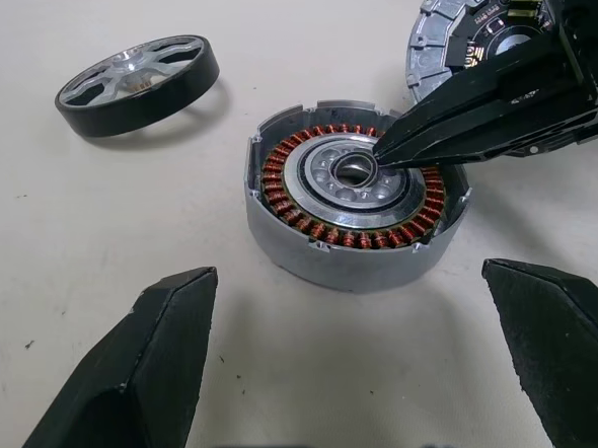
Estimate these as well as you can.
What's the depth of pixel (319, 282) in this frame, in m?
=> 0.141 meters
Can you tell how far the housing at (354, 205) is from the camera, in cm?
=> 13.7 centimeters
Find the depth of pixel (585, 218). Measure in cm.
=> 16.9 centimeters
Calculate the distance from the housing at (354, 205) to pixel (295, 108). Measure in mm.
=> 55 millimeters
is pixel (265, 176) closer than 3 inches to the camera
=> nope
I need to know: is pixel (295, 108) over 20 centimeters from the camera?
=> nope
